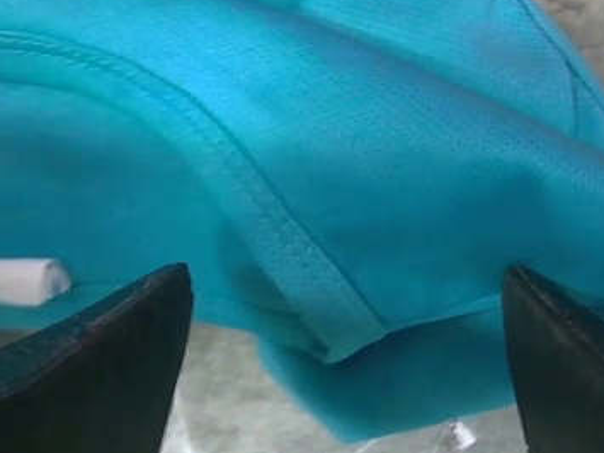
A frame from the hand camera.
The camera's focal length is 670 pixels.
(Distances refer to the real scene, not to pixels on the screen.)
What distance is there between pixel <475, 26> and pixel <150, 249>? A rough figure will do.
Approx. 9cm
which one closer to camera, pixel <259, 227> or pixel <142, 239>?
Pixel <259, 227>
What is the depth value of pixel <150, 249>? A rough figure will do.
Approx. 17cm
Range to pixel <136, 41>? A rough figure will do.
Approx. 14cm
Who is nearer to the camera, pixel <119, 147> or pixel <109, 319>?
Pixel <109, 319>
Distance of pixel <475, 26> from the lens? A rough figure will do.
Approx. 14cm
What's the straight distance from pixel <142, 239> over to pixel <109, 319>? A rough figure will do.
Approx. 6cm
